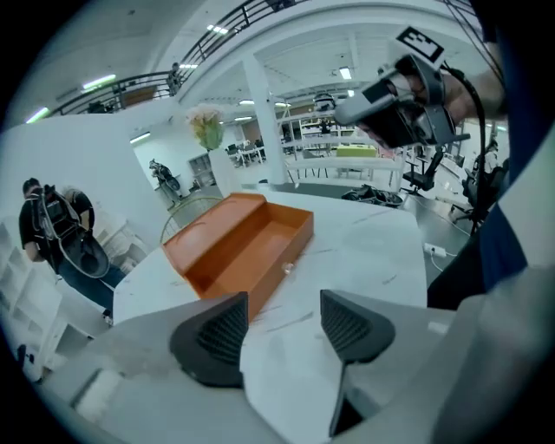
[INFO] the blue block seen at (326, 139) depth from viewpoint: No blue block in this image.
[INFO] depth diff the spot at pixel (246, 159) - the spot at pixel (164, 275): 498.0 cm.
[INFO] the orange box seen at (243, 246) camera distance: 27.5 cm.
